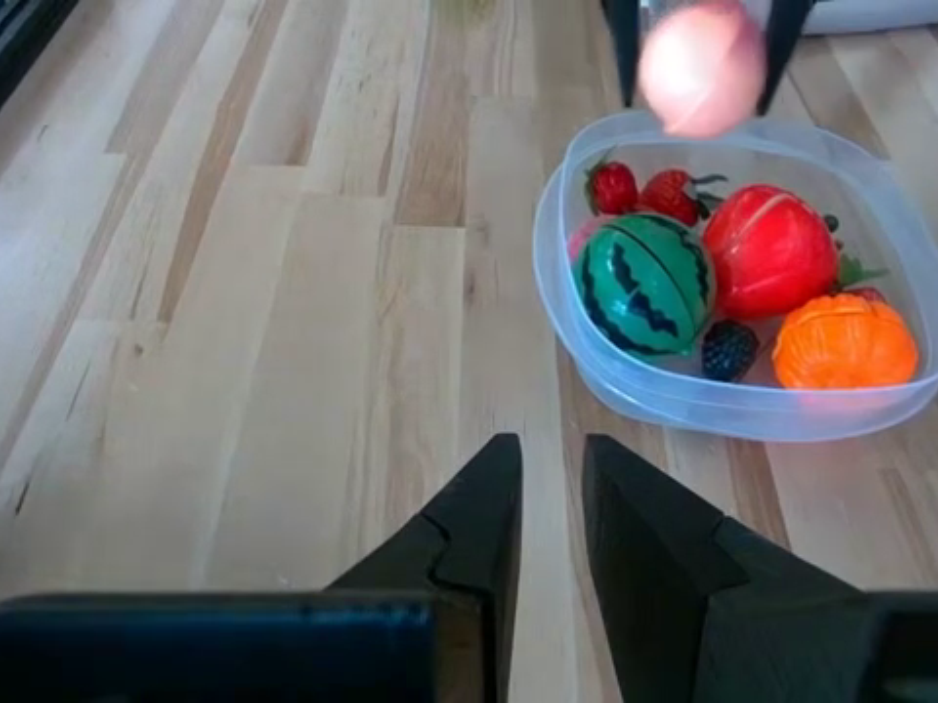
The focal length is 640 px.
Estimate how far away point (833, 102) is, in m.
0.418
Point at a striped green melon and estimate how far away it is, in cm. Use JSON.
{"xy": [645, 284], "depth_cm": 23.4}
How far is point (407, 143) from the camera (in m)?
0.371
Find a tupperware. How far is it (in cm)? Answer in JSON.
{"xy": [892, 254], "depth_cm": 33.9}
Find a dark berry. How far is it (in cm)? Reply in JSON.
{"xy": [727, 350], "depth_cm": 26.4}
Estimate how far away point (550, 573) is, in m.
0.237
